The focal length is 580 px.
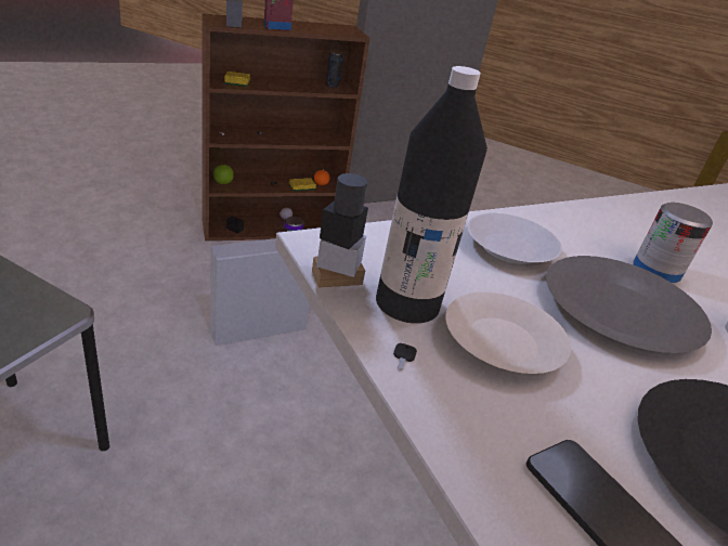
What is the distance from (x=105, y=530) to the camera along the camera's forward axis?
1.33m

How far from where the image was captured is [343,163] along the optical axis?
2439 mm

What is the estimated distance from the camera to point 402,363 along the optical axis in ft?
2.25

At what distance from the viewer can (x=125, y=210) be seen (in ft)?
8.24

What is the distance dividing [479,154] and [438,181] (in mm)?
52

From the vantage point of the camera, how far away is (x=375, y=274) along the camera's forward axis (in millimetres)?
836

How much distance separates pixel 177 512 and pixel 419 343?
99.5cm

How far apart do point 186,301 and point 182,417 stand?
543 mm

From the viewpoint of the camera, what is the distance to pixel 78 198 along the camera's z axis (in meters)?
2.53

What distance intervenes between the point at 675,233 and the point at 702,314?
0.13m

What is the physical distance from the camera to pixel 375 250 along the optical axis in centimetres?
89.0

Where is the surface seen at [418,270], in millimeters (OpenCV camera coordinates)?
(66, -3, 710)

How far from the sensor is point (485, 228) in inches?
38.80

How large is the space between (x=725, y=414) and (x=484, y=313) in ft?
0.96

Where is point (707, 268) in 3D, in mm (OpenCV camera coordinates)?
(576, -8, 1010)

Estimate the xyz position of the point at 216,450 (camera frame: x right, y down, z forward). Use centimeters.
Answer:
(-40.6, 48.7, 157.0)

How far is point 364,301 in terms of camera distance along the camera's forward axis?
0.78 m

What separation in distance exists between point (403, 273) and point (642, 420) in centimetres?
31.0
